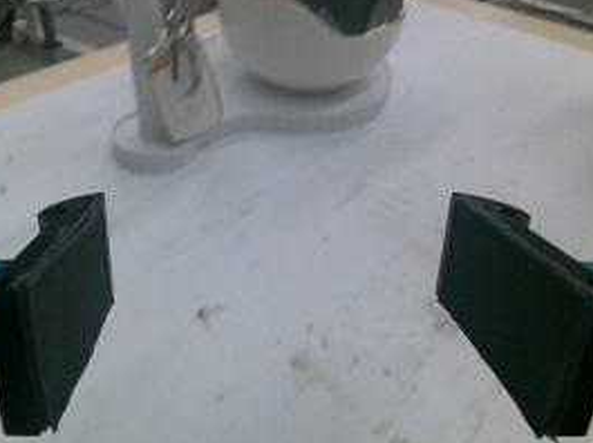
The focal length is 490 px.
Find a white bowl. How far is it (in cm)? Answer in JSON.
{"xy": [294, 50], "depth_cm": 32.2}
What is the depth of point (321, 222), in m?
0.285
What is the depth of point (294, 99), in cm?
36.0
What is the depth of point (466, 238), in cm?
9.9
